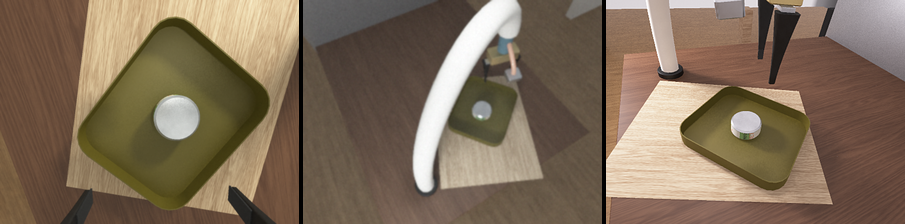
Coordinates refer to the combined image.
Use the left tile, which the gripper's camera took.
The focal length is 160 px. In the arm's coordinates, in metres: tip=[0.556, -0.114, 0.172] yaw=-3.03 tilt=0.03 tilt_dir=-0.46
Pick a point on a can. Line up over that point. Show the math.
Can: at (176, 117)
Going straight down, the gripper lands at: (152, 124)
Gap right in the image ≈ 0.042 m
Gap up in the image ≈ 0.021 m
Image right, in the arm's axes = (cos(yaw), sin(yaw)) = (cos(-3.03), sin(-3.03)) = (-0.994, -0.111)
Image up, in the arm's axes = (-sin(yaw), cos(yaw)) = (0.111, -0.994)
Move = gap right × image right + gap up × image up = 0.042 × (-0.994, -0.111) + 0.021 × (0.111, -0.994) = (-0.039, -0.026) m
Target = tip + move = (0.556, -0.114) + (-0.039, -0.026) = (0.517, -0.140) m
Distance to move = √((-0.039)² + (-0.026)²) = 0.047 m
Lined up to begin with (within 0.02 m)? 0.047 ≥ 0.02, so no
